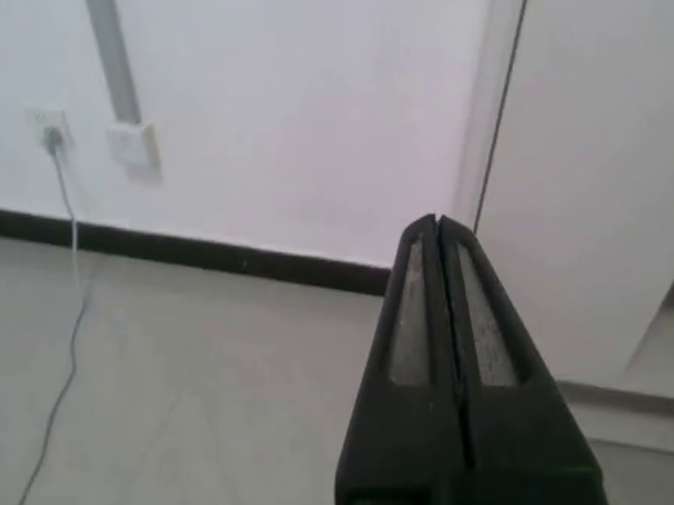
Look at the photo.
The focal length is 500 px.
Which has more distance from the camera: point 313,32 or point 120,248?
a: point 313,32 b: point 120,248
b
Which object, point 173,340 or point 647,296, has more distance to the camera?
a: point 647,296 b: point 173,340
b
Camera-to-point 578,120 range?
a: 41.9 cm b: 73.7 cm
a
I need to know which of point 667,133 and point 198,450 is farther from the camera.
a: point 198,450 b: point 667,133
a
